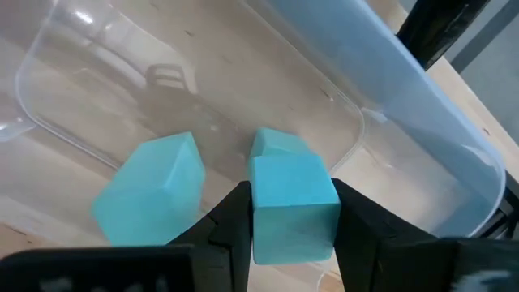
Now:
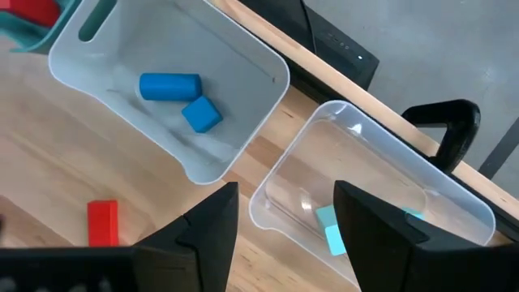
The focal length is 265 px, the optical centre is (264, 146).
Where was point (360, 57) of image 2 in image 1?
out of view
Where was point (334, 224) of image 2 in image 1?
[116, 195]
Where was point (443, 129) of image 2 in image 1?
out of view
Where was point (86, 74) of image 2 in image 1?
out of view
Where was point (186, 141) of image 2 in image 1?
out of view
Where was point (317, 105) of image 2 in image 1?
out of view
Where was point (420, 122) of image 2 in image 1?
out of view
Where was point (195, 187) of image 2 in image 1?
out of view
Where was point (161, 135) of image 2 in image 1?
out of view
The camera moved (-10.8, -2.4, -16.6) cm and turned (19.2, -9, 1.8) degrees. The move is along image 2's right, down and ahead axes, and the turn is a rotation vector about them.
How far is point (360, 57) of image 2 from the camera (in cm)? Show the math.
Match in image 1: out of view, so can't triangulate
Depth ≈ 65.6 cm
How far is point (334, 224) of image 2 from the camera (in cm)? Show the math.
Match in image 1: (116, 195)
Lens distortion: small
With the camera's turn undone = (116, 195) rotated by (-19.2, 9, -1.8) degrees = (155, 294)
Parallax in x = 155 - 334 = -179 px
Pixels from centre = 155 - 264 = -109 px
Depth = (focal length * move right - pixels from centre * move ahead) / parallax = (265 * (-10.8) - (-109) * (-16.6)) / (-179) = (-2862 - 1809.4) / (-179) = -4671.4 / (-179) = 26.1 cm
